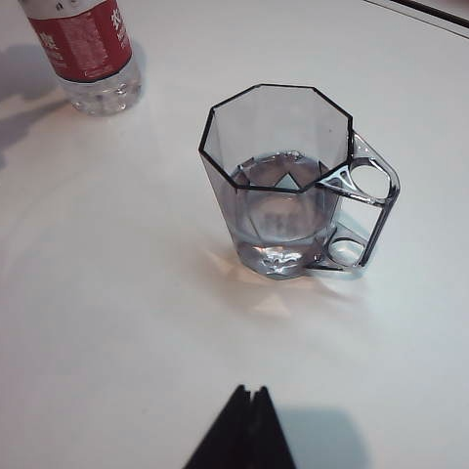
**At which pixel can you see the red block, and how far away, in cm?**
not found

**Find a bottle. Give the pixel, then the depth in cm.**
(86,50), 32.7 cm

**Point to a mug, then give the depth in cm.**
(281,176), 27.3 cm

